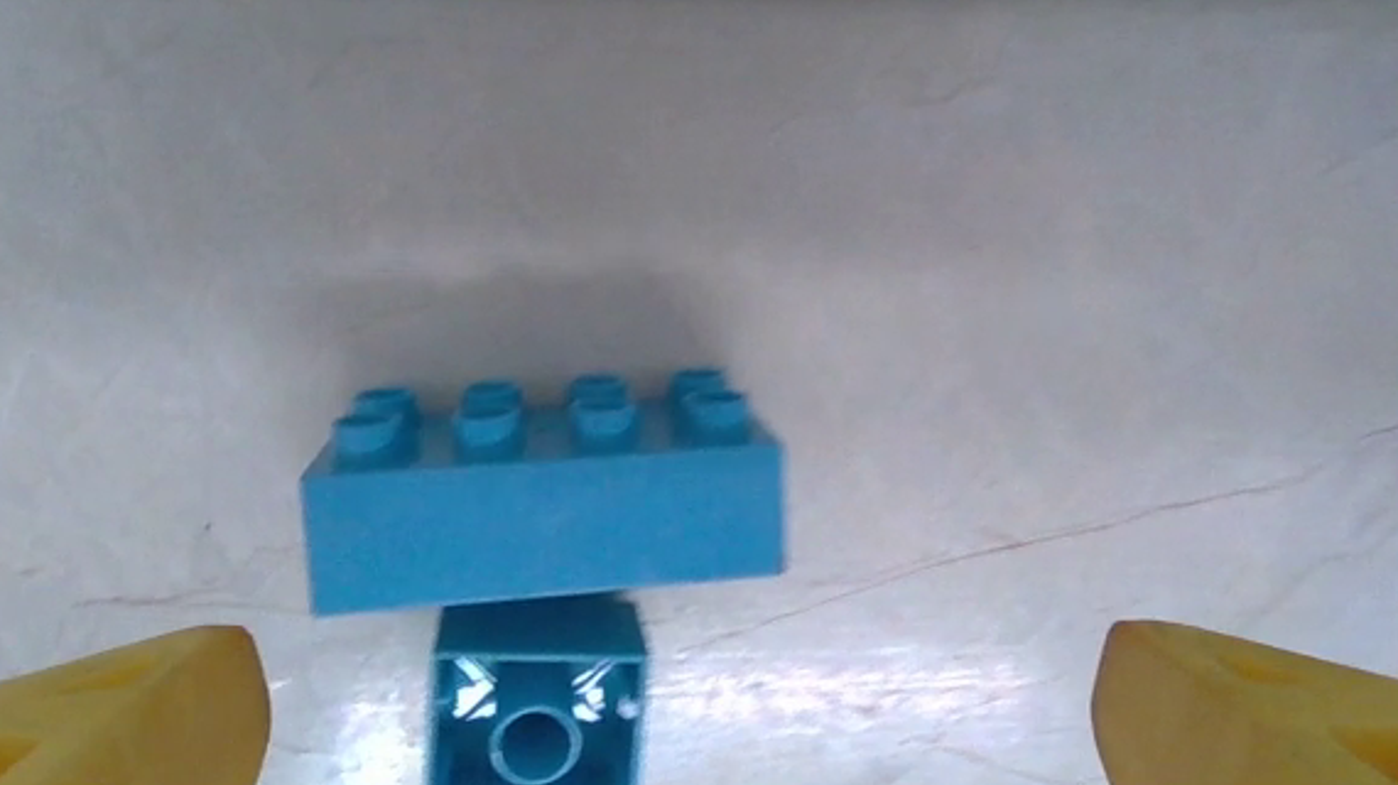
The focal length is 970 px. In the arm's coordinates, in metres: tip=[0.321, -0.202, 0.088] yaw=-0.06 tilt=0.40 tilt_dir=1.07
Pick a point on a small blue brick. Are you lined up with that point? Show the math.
Small blue brick: pixel (533, 756)
Going straight down, the gripper lands at: (626, 551)
Gap right in the image ≈ -0.012 m
Gap up in the image ≈ -0.036 m
Image right, in the arm's axes = (cos(yaw), sin(yaw)) = (cos(-0.06), sin(-0.06)) = (0.998, -0.060)
Image up, in the arm's axes = (-sin(yaw), cos(yaw)) = (0.060, 0.998)
Move = gap right × image right + gap up × image up = -0.012 × (0.998, -0.060) + (-0.036) × (0.060, 0.998) = (-0.014, -0.035) m
Goal = tip + move = (0.321, -0.202) + (-0.014, -0.035) = (0.307, -0.237) m
Length of the move = √((-0.014)² + (-0.035)²) = 0.038 m
Lined up (within 0.02 m)? 0.038 ≥ 0.02, so no
